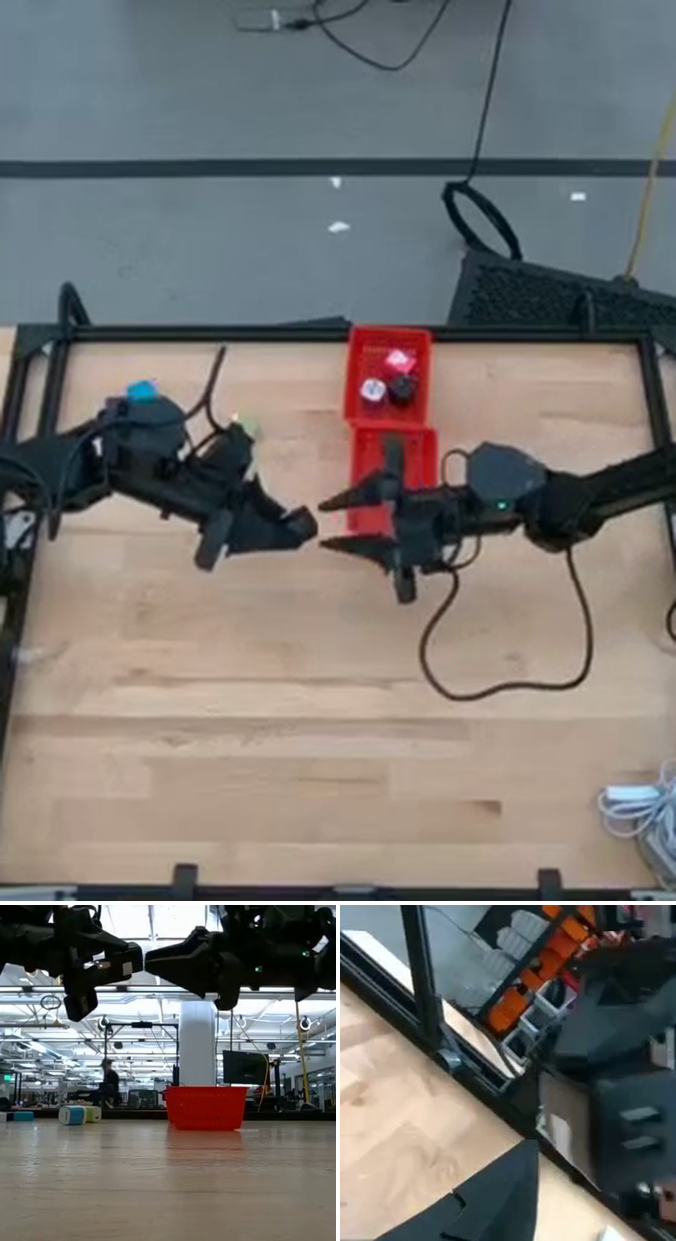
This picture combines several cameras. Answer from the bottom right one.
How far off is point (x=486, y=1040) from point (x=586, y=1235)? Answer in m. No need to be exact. Estimated: 0.34 m.
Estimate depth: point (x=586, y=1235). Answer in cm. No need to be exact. The depth is 45 cm.
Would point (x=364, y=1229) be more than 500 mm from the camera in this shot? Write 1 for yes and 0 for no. 0
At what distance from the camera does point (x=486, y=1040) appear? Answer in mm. Roughly 673 mm from the viewpoint.
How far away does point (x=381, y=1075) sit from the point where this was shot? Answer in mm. Looks like 442 mm.
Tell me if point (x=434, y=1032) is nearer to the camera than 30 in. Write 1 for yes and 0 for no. 1
